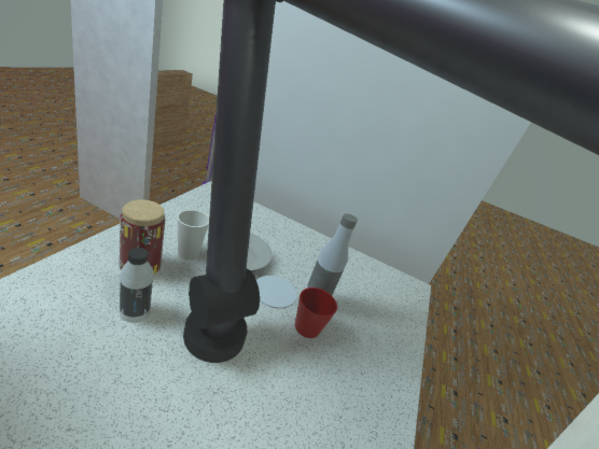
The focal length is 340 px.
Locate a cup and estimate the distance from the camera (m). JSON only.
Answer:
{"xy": [318, 305], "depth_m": 0.723}

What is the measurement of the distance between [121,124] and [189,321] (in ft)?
5.439

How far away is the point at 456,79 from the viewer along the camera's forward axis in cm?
24.6

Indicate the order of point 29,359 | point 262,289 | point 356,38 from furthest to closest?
point 356,38
point 262,289
point 29,359

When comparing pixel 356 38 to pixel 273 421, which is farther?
pixel 356 38

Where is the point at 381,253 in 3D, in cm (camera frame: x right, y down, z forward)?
(26.0, 9.4, 110.6)

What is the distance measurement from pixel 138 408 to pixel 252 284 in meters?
0.241

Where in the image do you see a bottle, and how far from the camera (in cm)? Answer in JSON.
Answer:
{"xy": [136, 286], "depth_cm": 56.1}

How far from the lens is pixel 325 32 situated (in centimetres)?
91.9

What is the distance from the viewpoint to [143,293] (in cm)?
57.8

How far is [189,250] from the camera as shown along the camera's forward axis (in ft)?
2.508

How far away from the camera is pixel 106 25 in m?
1.651

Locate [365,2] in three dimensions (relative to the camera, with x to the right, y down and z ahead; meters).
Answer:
(0.052, -0.175, 0.273)

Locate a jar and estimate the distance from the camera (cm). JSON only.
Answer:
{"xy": [142, 230], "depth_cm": 63.1}

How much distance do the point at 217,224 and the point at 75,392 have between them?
31.4 centimetres

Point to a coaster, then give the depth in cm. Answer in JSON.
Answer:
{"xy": [276, 292], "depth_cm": 77.4}

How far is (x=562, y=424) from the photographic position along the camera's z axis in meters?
1.826

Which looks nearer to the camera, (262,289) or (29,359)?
(29,359)

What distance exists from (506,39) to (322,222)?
943 mm

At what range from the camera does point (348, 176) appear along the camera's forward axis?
3.439 ft

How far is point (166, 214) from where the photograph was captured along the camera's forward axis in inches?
35.75
